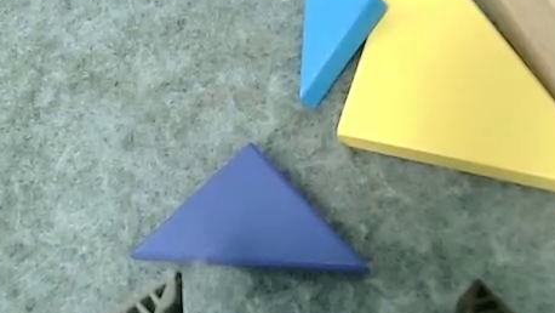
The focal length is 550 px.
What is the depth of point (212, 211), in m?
0.15
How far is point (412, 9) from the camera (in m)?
0.15
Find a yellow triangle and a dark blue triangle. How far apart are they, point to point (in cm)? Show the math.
Yellow triangle: at (442, 95), depth ≈ 14.6 cm
Dark blue triangle: at (246, 218), depth ≈ 14.8 cm
Difference in the image plane ≈ 6.2 cm
Depth difference = 14.8 − 14.6 = 0.2 cm
Total distance = √(difference in the image plane² + depth difference²) = √(6.2² + 0.2²) = 6.2 cm
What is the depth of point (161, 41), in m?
0.19
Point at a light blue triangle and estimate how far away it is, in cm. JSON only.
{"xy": [343, 12], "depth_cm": 15.7}
